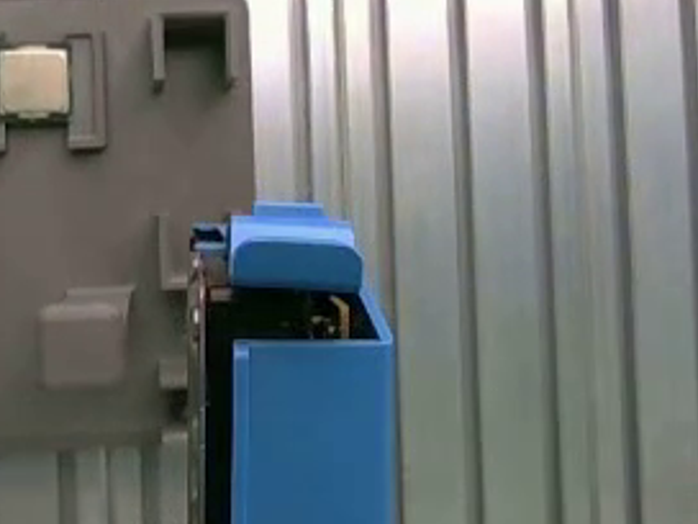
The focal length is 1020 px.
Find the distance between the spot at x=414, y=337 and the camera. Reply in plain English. Roughly 51.3 cm from the viewpoint.
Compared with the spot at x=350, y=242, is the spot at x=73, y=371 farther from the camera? Yes
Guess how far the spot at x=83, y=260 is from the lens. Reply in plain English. 47.3 cm.
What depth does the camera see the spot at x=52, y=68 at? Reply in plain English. Looks like 45.2 cm.
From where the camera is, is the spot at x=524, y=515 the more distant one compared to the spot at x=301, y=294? Yes
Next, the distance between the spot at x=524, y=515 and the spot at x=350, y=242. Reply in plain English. Approximately 42.1 cm.
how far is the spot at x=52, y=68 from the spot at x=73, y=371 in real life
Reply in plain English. ~17.1 cm
